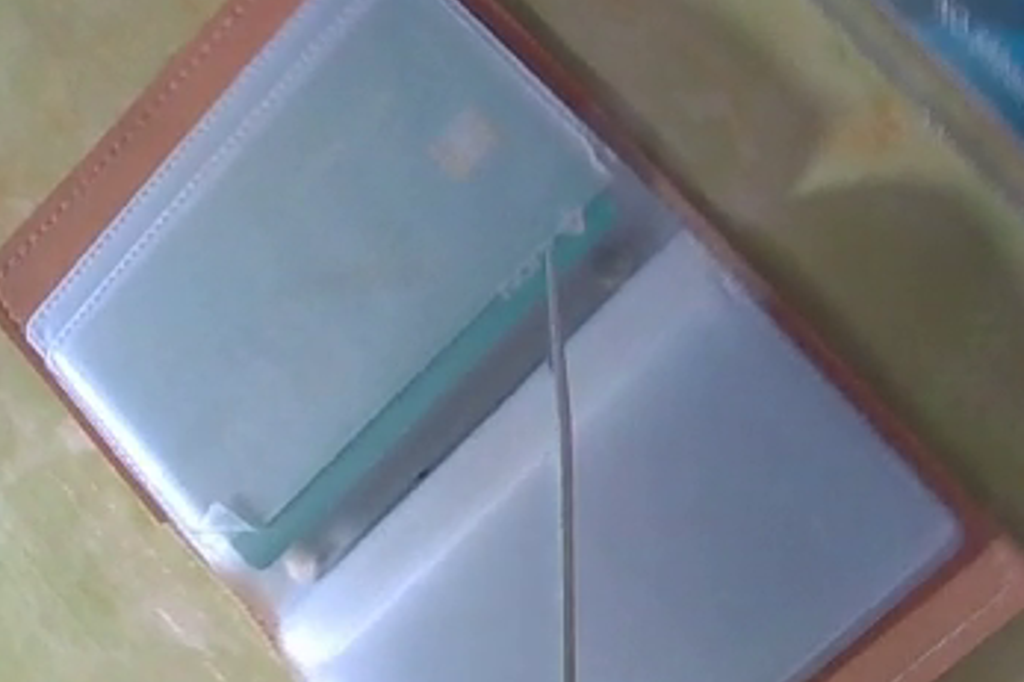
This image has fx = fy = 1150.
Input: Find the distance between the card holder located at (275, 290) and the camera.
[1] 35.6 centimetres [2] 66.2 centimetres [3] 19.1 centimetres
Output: [3]
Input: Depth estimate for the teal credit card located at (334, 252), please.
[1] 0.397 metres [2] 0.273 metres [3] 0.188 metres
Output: [3]
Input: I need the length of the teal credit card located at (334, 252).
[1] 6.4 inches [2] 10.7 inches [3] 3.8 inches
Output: [3]
